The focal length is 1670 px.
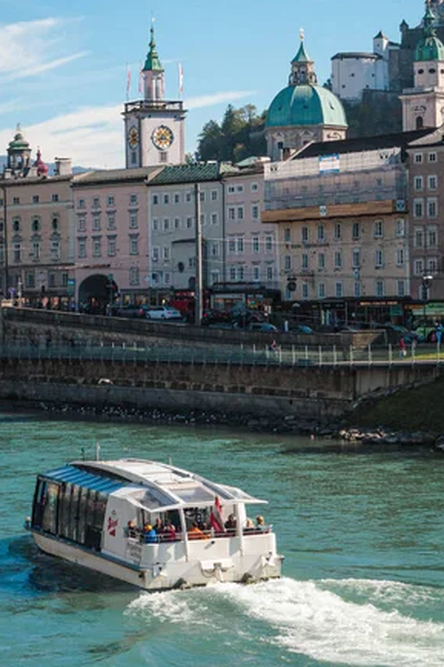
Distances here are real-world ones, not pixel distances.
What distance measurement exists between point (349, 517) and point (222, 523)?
35.8 ft

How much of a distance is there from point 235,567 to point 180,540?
1.52 m

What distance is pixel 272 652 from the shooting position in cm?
3513

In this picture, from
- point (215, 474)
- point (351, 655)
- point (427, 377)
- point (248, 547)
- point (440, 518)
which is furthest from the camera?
point (427, 377)

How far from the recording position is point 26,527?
4833 cm

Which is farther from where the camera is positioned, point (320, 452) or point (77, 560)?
point (320, 452)

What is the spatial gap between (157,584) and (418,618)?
6895mm

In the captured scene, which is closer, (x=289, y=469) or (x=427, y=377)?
(x=289, y=469)

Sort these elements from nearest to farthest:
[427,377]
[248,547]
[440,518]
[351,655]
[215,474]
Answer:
[351,655], [248,547], [440,518], [215,474], [427,377]

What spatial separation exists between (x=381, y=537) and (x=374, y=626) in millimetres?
11988

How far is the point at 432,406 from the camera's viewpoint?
2916 inches

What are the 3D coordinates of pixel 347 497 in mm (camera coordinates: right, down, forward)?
(4234, 5500, 56127)

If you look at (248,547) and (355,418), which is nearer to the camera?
(248,547)

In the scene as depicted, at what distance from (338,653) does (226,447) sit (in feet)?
123

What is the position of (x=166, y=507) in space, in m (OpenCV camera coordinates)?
(-1.38, 4.34, 41.54)

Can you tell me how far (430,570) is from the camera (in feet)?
141

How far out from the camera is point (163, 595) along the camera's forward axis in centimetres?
4033

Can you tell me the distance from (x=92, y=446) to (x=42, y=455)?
3125mm

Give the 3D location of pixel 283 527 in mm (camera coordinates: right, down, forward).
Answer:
(1835, 5803, 49869)

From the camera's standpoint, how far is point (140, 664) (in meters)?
35.0

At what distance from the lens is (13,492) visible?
58320 mm

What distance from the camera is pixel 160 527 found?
4146cm

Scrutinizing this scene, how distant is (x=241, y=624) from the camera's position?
37.4m
